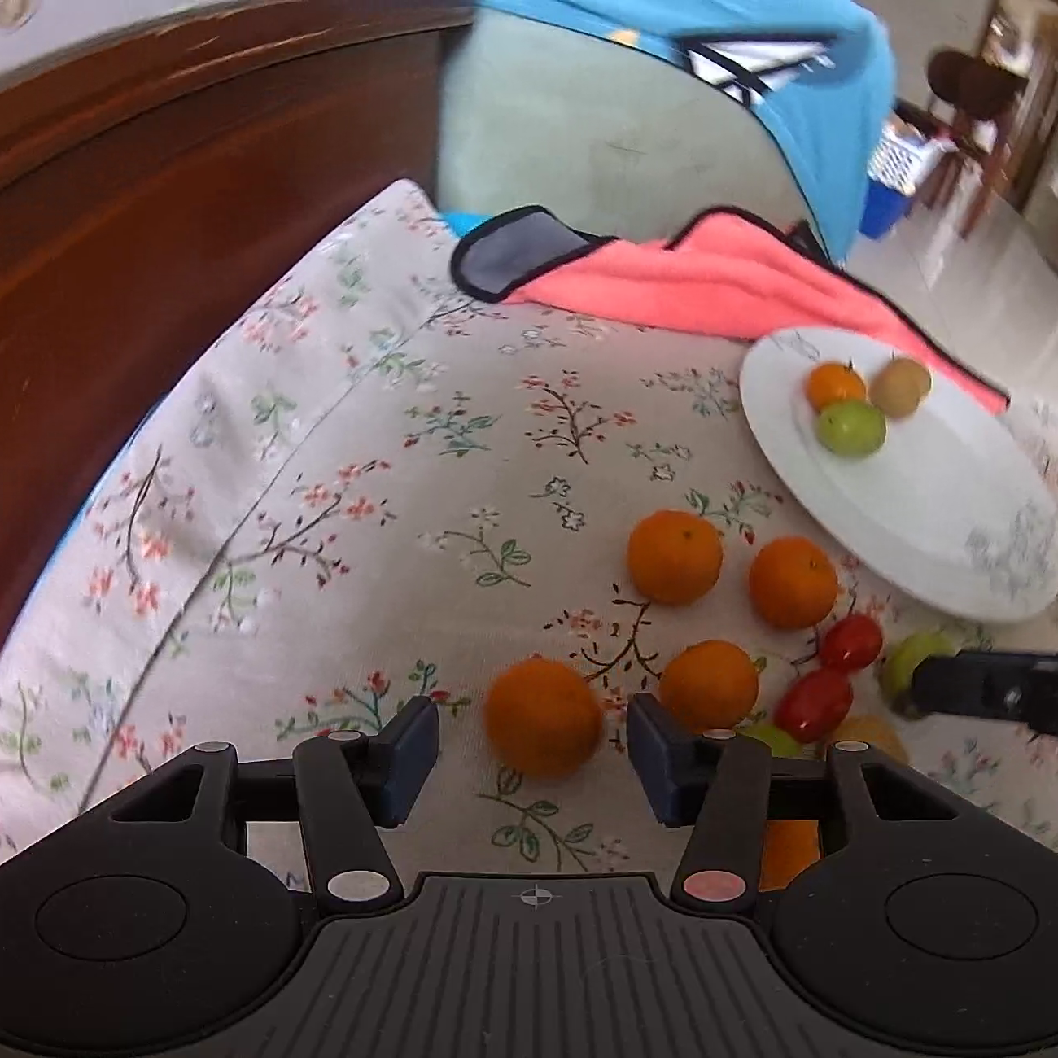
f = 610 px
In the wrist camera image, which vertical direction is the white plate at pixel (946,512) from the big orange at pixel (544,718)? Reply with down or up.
up

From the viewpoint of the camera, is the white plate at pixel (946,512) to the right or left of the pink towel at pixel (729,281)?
right

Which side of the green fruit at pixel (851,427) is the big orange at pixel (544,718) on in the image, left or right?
left

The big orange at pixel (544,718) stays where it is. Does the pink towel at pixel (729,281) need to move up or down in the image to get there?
down

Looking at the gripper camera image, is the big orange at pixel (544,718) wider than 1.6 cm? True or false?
true

